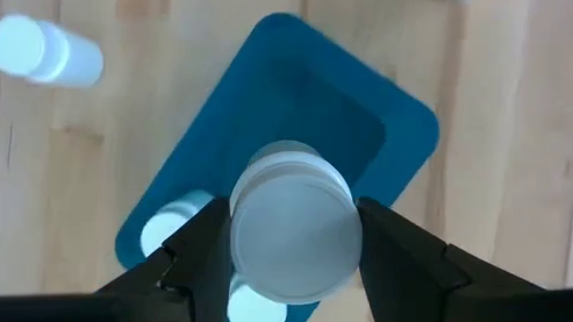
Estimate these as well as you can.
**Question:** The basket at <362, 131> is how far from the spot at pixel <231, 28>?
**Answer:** 125 mm

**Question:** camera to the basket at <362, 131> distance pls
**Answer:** 288 mm

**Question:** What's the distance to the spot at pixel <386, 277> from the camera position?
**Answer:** 87 mm

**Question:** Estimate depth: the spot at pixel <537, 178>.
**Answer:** 291 mm

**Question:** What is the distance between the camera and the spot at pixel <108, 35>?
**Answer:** 283 mm

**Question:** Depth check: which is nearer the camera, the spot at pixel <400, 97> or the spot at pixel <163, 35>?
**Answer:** the spot at pixel <400, 97>

